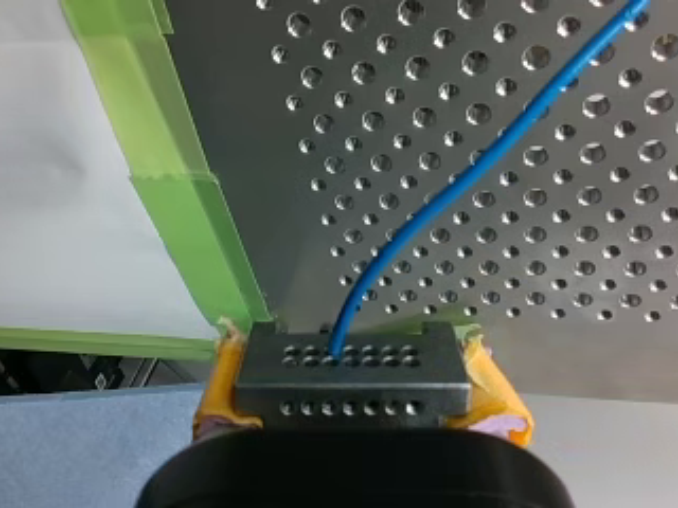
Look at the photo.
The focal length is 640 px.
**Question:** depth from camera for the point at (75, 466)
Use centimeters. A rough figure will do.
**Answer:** 45cm.

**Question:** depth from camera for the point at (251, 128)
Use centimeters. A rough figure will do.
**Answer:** 27cm.

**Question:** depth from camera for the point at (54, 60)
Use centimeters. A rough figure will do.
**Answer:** 27cm.

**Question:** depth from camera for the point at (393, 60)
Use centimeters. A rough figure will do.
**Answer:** 23cm.

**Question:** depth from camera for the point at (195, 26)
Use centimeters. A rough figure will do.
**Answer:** 24cm.

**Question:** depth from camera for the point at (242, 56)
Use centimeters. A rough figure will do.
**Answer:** 24cm.

